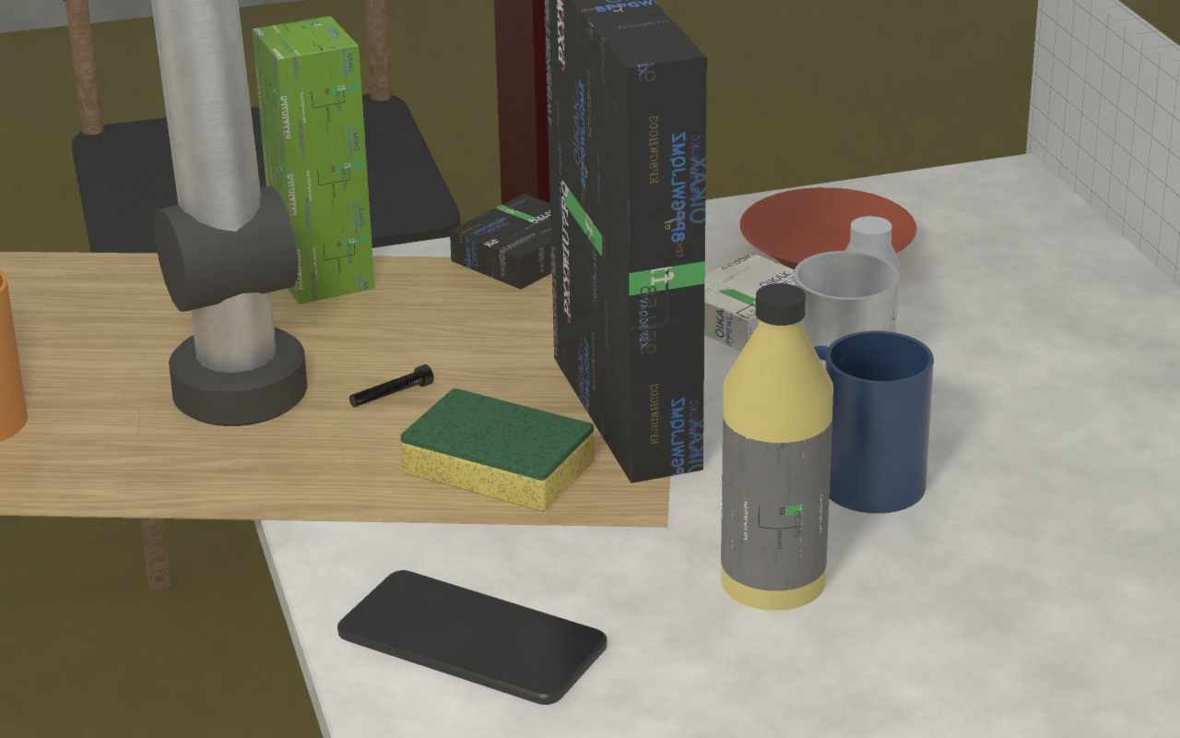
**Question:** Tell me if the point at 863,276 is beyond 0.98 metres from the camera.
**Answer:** yes

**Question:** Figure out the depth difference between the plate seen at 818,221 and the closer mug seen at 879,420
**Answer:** ~0.41 metres

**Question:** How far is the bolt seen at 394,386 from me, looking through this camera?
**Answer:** ~1.78 metres

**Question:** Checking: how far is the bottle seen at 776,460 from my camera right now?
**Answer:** ~1.49 metres

